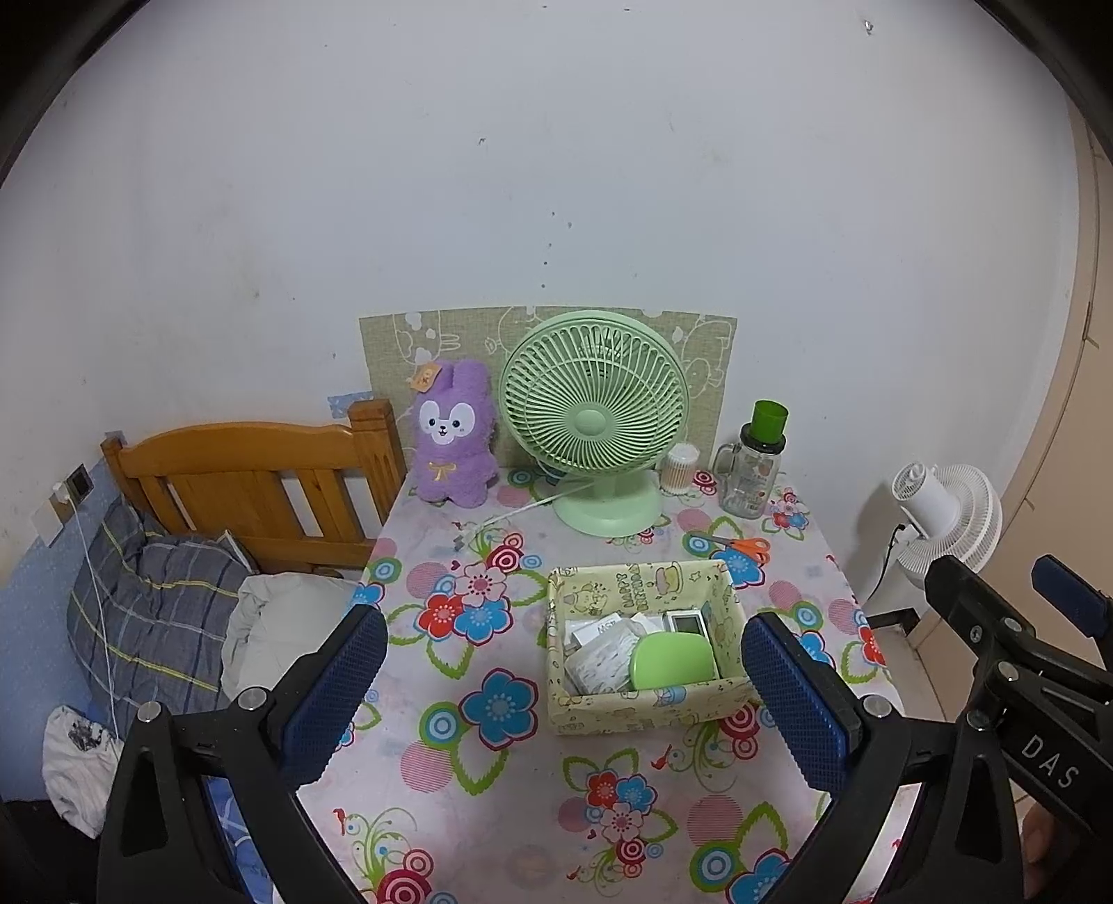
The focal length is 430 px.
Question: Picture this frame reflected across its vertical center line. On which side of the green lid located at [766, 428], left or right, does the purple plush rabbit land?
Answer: Right

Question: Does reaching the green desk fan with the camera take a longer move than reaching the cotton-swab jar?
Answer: No

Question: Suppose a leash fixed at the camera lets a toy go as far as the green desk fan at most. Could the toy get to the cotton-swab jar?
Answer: No

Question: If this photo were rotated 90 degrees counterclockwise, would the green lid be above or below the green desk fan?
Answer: Above

